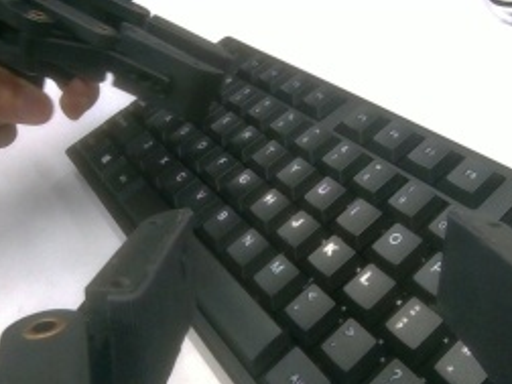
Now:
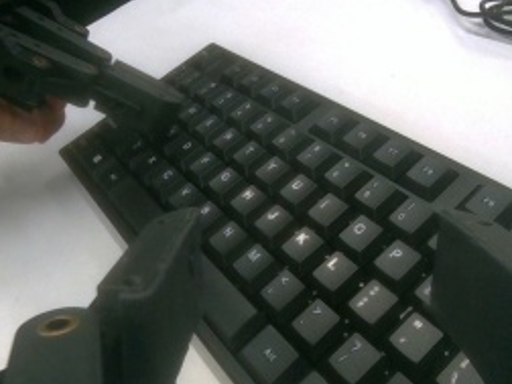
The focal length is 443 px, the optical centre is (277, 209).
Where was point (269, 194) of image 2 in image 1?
[292, 198]
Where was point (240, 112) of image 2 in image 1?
[259, 109]
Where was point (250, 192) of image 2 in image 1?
[272, 196]
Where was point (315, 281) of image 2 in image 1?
[347, 297]
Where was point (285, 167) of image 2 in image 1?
[310, 169]
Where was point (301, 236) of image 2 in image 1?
[330, 246]
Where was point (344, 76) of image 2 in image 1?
[369, 70]
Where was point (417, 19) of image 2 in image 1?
[447, 10]
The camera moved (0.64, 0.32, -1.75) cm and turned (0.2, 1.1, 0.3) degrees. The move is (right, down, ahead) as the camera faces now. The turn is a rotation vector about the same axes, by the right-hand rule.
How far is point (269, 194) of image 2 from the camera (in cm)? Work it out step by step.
Match in image 1: (292, 198)
Lens distortion: small
Without the rotation = (292, 198) rotated by (-0.2, -1.1, -0.3) degrees = (283, 199)
Shift in x = 283 - 269 = 14 px
Pixels from centre = 283 - 277 = 6 px
Depth = (focal length * move right - pixels from centre * move ahead) / shift = (443 * 0.64 - 6 * (-1.75)) / 14 = (283.52 - (-10.5)) / 14 = 294.02 / 14 = 21.0 cm
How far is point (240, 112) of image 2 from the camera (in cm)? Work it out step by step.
Match in image 1: (259, 109)
Lens distortion: small
Without the rotation = (259, 109) rotated by (-0.2, -1.1, -0.3) degrees = (250, 111)
Shift in x = 250 - 240 = 10 px
Pixels from centre = 250 - 277 = -27 px
Depth = (focal length * move right - pixels from centre * move ahead) / shift = (443 * 0.64 - (-27) * (-1.75)) / 10 = (283.52 - 47.25) / 10 = 236.27 / 10 = 23.6 cm
